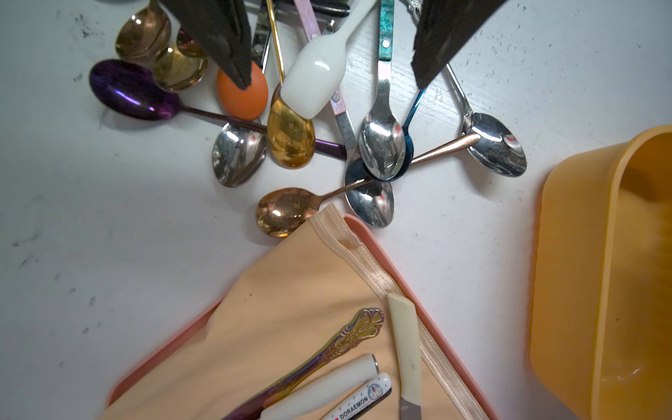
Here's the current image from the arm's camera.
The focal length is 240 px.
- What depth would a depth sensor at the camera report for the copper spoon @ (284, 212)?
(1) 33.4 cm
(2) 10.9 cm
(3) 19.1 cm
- 3
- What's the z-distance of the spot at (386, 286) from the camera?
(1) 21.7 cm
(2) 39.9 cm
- 1
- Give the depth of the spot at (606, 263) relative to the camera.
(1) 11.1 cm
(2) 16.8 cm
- 2
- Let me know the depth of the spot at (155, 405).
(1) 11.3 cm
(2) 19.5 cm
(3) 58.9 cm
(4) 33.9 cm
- 2
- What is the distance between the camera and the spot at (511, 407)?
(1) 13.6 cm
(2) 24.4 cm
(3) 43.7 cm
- 2
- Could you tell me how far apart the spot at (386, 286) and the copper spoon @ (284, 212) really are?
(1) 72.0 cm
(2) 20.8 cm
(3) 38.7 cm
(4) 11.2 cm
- 4
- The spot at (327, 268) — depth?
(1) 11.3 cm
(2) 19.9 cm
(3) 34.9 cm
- 2
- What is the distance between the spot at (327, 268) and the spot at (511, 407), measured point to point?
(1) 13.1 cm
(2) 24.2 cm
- 2
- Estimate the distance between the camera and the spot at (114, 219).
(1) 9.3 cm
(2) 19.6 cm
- 2
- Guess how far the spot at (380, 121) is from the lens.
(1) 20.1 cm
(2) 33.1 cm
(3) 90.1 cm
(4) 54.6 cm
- 1
